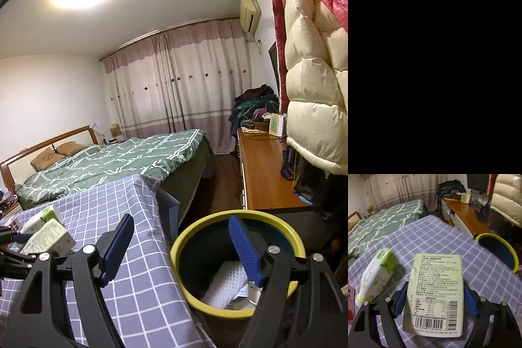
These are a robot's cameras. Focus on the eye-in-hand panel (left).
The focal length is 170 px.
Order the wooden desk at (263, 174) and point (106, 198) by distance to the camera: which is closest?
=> point (106, 198)
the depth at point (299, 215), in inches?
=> 17.5 in
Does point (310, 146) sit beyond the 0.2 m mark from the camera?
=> yes
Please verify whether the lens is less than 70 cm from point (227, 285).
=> yes
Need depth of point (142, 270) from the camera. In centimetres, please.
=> 19.0 cm
